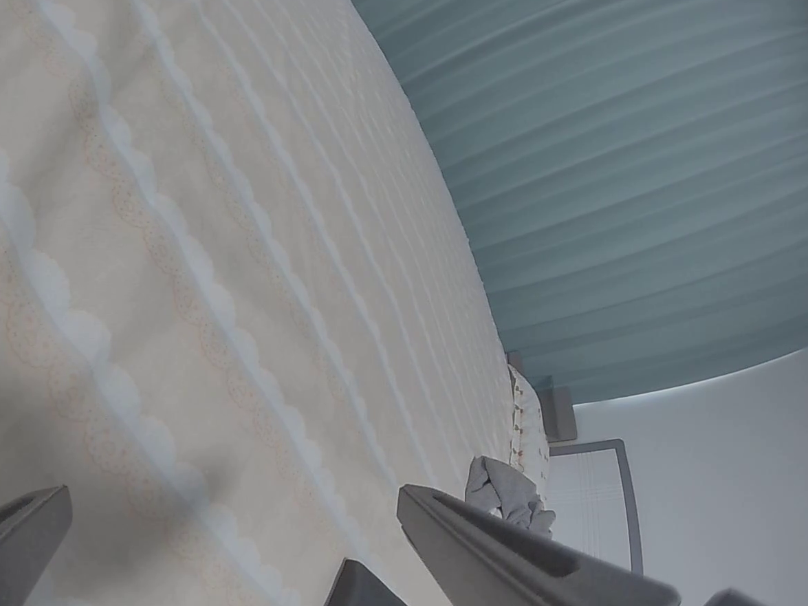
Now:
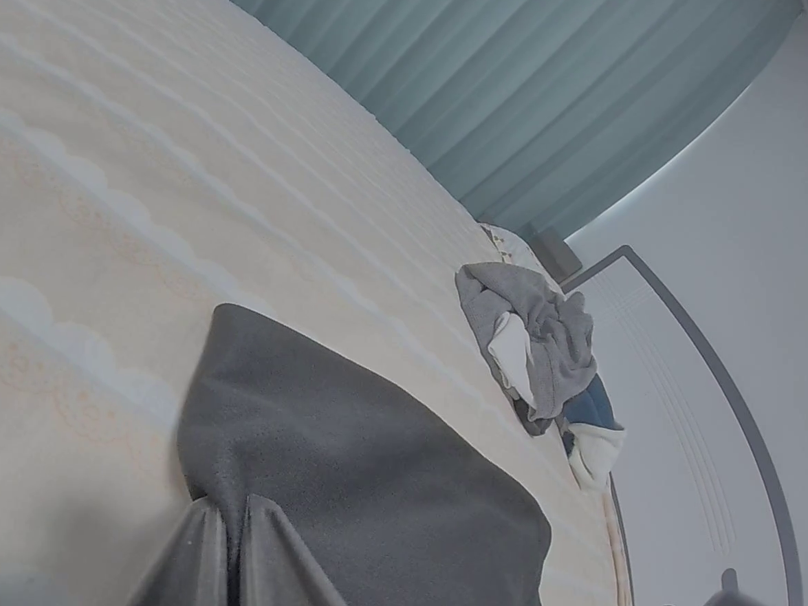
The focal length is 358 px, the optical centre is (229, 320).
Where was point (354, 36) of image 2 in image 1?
[485, 147]
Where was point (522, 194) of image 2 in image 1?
[558, 350]
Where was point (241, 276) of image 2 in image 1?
[362, 526]
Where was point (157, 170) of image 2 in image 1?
[345, 435]
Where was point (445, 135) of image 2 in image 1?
[519, 272]
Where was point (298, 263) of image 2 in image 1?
[390, 500]
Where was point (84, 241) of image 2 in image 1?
[302, 523]
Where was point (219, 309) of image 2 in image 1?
[348, 559]
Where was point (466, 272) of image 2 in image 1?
[482, 462]
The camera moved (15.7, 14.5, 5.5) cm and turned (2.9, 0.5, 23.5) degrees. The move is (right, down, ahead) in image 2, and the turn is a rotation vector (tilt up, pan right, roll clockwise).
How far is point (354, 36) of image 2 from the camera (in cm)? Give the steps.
Same point in image 1: (485, 147)
Lens distortion: too large to triangulate
Estimated depth ≈ 110.1 cm
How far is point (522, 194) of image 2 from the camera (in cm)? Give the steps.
Same point in image 1: (558, 350)
Lens distortion: too large to triangulate
Estimated depth ≈ 124.4 cm
